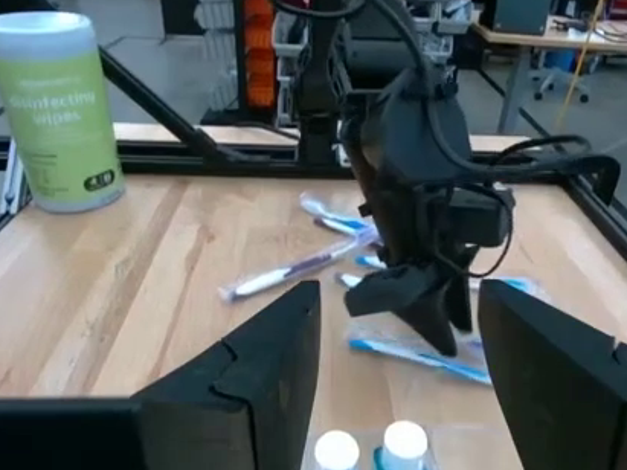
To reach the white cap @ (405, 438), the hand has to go right.
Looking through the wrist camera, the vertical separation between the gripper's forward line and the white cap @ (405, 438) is 14.4 cm down.
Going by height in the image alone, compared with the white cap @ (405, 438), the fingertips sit higher.
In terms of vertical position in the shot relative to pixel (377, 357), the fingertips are further up.
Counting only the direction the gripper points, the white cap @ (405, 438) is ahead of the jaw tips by 10.2 cm.
